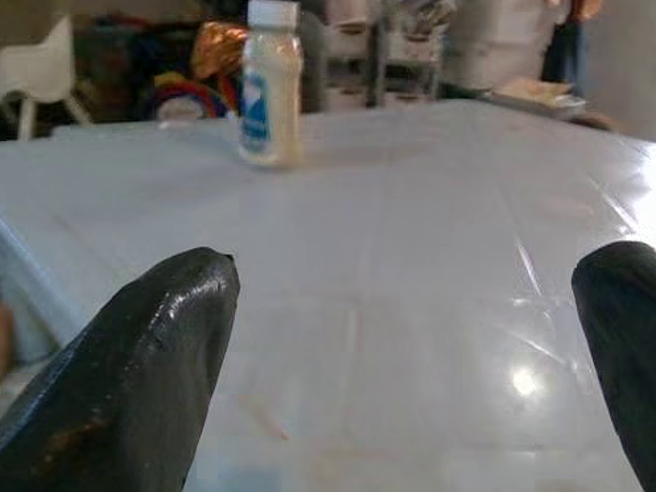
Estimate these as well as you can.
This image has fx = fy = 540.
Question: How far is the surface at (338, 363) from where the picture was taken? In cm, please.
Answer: About 25.1 cm

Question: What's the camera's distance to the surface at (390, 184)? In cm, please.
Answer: About 49.1 cm

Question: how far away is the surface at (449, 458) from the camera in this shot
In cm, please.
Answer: About 20.4 cm

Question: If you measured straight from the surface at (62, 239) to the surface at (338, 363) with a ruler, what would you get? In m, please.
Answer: About 0.213 m

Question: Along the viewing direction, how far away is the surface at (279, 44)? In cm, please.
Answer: About 44.4 cm

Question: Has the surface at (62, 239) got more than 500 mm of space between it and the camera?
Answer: Nope

